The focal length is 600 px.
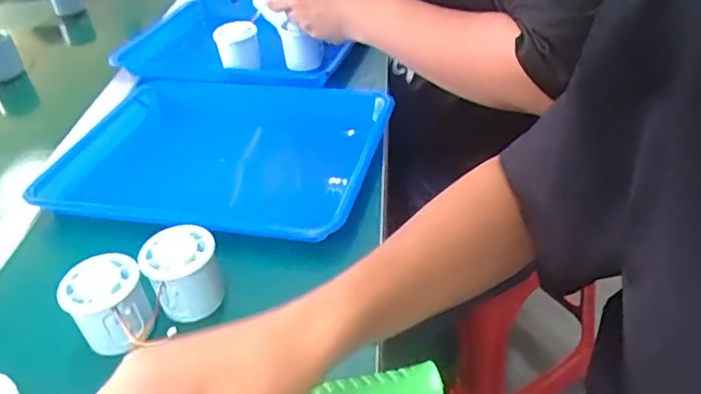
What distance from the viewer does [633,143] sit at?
277 mm

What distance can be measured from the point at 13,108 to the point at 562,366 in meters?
1.026

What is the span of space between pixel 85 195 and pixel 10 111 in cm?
35.3

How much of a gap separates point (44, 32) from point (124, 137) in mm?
548

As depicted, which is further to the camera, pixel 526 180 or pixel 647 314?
pixel 526 180

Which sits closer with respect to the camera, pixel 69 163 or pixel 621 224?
pixel 621 224

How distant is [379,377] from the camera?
38.2cm

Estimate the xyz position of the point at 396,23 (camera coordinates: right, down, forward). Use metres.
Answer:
(0.046, -0.176, 0.605)

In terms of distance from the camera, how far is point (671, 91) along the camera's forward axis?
0.807 ft

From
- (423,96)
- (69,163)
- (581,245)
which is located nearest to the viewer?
(581,245)

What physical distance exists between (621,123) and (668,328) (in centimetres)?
10.0

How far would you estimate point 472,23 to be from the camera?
587 mm

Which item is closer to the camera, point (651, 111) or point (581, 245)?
point (651, 111)

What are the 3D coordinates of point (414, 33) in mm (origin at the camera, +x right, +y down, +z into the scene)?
(64, -163, 597)

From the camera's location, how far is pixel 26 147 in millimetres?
1068

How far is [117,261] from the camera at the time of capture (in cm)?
45.1

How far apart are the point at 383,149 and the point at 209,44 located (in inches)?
21.83

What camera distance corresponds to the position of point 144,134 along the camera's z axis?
29.54 inches

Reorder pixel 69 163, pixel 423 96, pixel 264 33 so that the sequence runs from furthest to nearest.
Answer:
pixel 264 33 > pixel 423 96 > pixel 69 163

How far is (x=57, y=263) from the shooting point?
1.919ft

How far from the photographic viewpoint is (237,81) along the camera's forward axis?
75.3cm

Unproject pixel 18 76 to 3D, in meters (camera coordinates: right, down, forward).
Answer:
(-0.513, -0.187, 0.924)

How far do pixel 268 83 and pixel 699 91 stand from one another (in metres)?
0.580
